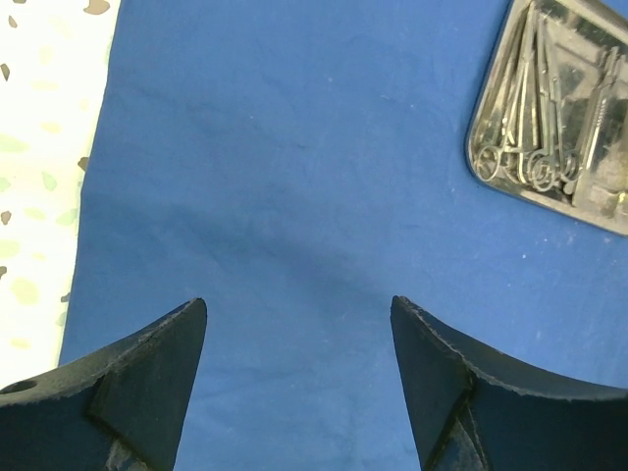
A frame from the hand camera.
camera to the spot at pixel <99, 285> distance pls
24.4 cm.
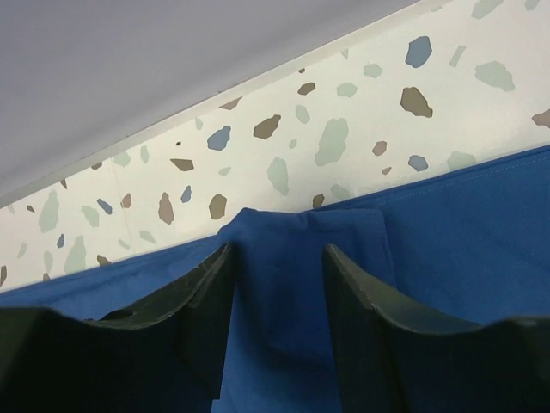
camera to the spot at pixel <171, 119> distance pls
22.7 cm.
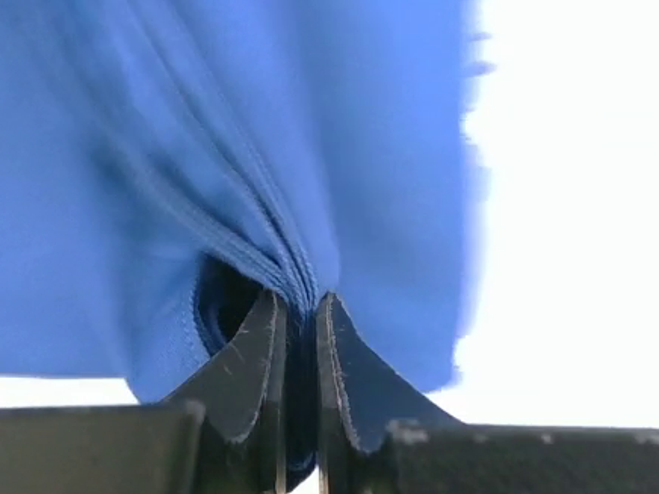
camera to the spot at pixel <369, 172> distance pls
21.9 cm.
